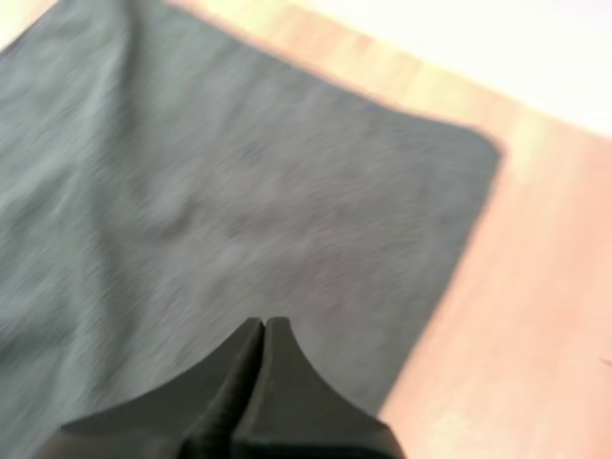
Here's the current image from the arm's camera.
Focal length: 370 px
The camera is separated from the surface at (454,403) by 21 cm.
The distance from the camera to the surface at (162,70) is 28 cm.
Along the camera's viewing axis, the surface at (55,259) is 23 cm out.
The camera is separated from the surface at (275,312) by 22 cm.
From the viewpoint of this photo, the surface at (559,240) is 24 cm away.
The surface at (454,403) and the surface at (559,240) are 13 cm apart.
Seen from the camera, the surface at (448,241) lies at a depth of 24 cm.
